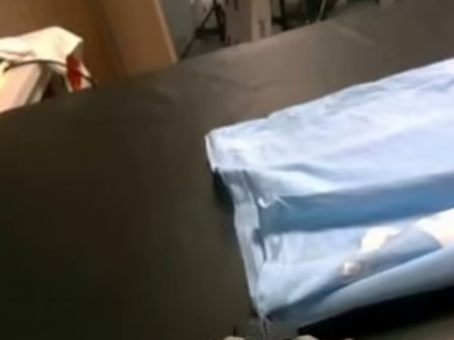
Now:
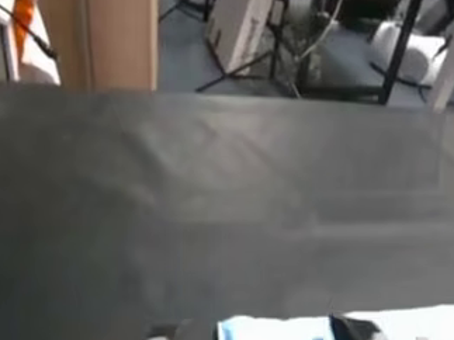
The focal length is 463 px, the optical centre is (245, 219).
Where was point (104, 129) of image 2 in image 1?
[135, 93]
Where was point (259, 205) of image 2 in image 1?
[226, 96]
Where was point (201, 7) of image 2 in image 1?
[216, 30]
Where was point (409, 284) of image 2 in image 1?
[312, 101]
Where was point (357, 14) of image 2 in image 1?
out of view
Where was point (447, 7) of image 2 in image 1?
out of view
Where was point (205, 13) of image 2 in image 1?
[221, 33]
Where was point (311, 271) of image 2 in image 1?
[255, 112]
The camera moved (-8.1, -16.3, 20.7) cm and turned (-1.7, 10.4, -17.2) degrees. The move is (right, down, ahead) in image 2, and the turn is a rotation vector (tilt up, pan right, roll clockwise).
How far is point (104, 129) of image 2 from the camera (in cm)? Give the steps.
Match in image 1: (135, 93)
Lens distortion: small
Corrected for the turn = (135, 93) rotated by (1.7, -10.4, 17.2) degrees = (89, 29)
Shift in y = 29 - 129 = -100 px
Pixels from centre = 29 - 219 = -190 px
Depth = (focal length · move down - pixels from centre · move ahead) / shift = (463 · (-16.3) - (-190) · 20.7) / (-100) = (-7546.9 - (-3933)) / (-100) = -3613.9 / (-100) = 36.1 cm
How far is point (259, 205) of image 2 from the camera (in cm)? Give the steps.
Match in image 1: (226, 96)
Lens distortion: small
Corrected for the turn = (226, 96) rotated by (1.7, -10.4, 17.2) degrees = (182, 66)
Shift in y = 66 - 205 = -139 px
Pixels from centre = 66 - 219 = -153 px
Depth = (focal length · move down - pixels from centre · move ahead) / shift = (463 · (-16.3) - (-153) · 20.7) / (-139) = (-7546.9 - (-3167.1)) / (-139) = -4379.8 / (-139) = 31.5 cm
